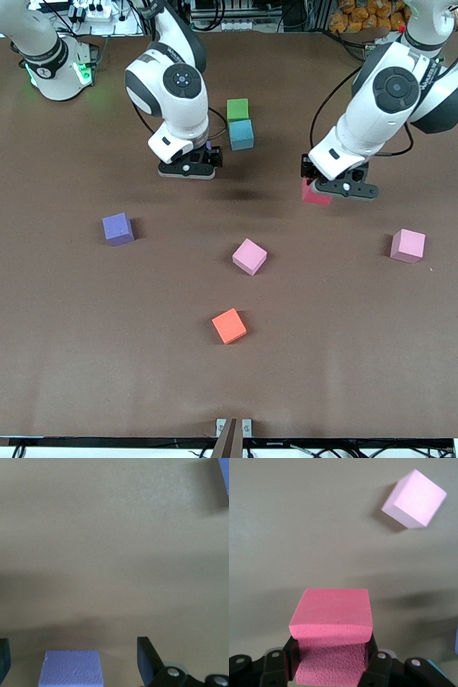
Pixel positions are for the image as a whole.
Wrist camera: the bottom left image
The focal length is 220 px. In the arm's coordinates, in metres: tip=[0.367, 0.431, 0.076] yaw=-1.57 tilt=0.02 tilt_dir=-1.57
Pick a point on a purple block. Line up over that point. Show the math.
Purple block: at (71, 673)
Spot straight below the gripper: (77, 606)
Gap right in the picture: about -0.005 m
Gap up in the picture: about -0.054 m
Picture right, in the arm's axes = (cos(yaw), sin(yaw)) = (cos(-1.57), sin(-1.57)) = (0.001, -1.000)
Picture up, in the arm's axes = (-sin(yaw), cos(yaw)) = (1.000, 0.001)
Move = gap right * picture right + gap up * picture up = -0.005 * (0.001, -1.000) + (-0.054) * (1.000, 0.001) = (-0.054, 0.005) m
Goal = tip + move = (0.367, 0.431) + (-0.054, 0.005) = (0.313, 0.436) m
Length of the move = sqrt((-0.054)^2 + 0.005^2) = 0.054 m
Lined up before the move (within 0.02 m)? 0.054 >= 0.02, so no
